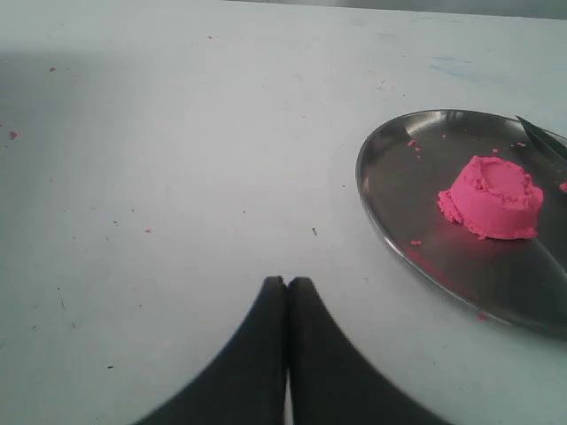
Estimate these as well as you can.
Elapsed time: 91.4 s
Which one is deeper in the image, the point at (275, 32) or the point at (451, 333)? point at (275, 32)
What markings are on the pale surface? Scattered dark and pinkish specks
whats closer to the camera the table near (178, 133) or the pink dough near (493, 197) pink dough
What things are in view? Plate, pink lump, dark object, pale surface, gripper tip
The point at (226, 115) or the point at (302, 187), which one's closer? point at (302, 187)
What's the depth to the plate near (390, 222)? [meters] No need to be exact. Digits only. 0.32
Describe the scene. A dark round plate sits on a pale, speckled surface, holding a lump of bright pink, dough-like material. Part of a dark tool or object shows at the right edge. The black tip of the gripper points up from the bottom of the view.
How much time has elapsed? 91.4 s have elapsed.
